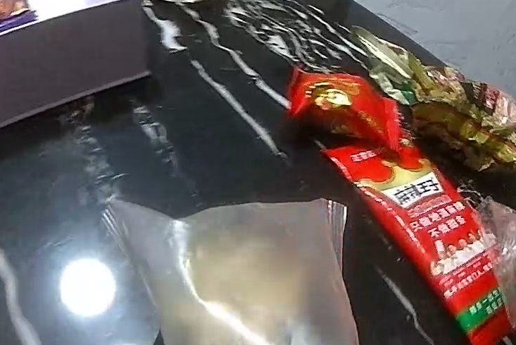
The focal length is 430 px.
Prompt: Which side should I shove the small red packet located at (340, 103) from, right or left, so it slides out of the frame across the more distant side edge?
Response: right

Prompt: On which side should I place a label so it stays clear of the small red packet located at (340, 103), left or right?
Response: left

